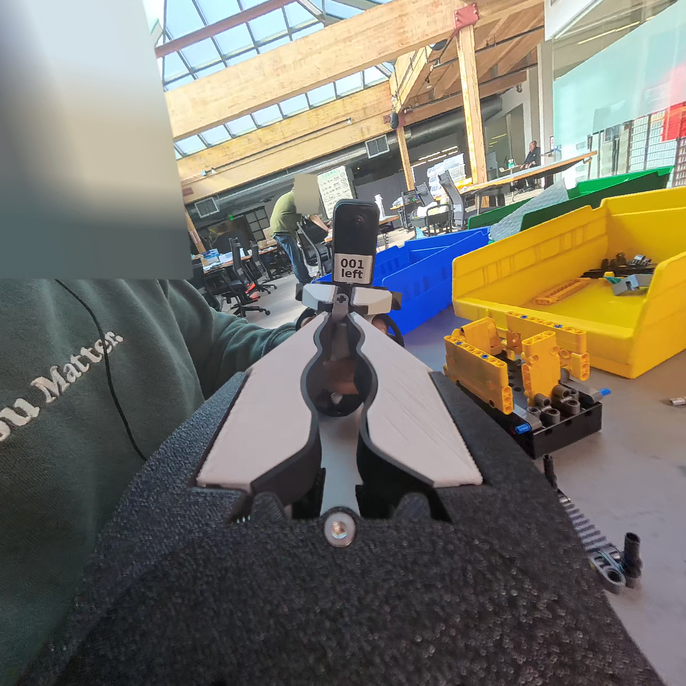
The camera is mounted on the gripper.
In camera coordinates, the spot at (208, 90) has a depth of 169 in.
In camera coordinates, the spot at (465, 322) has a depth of 17 in.
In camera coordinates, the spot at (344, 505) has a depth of 9 in.
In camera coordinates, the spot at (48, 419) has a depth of 6 in.
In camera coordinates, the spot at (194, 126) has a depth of 175 in.
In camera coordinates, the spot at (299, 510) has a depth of 8 in.
